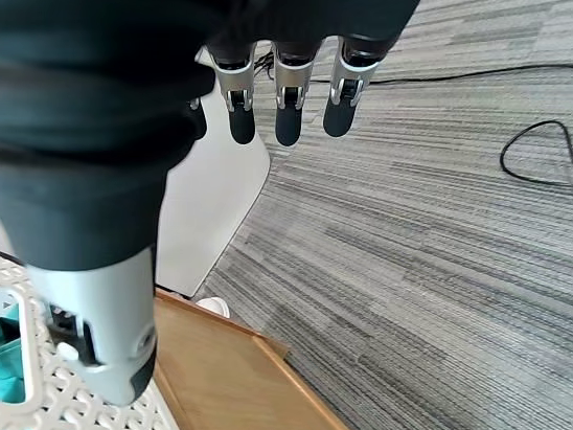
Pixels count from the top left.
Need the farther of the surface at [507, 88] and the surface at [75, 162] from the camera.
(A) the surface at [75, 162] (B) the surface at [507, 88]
(B)
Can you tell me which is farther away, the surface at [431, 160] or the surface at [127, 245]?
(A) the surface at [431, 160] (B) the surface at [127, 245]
(A)
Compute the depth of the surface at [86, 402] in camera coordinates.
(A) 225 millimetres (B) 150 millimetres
(B)
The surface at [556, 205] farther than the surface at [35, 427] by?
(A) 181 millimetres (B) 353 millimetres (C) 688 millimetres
(B)
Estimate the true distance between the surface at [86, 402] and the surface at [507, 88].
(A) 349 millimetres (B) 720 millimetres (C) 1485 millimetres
(B)
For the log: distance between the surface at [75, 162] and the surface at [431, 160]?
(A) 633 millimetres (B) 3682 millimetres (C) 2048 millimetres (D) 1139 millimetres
(A)
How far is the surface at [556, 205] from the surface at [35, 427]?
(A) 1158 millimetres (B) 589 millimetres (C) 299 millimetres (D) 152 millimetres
(B)
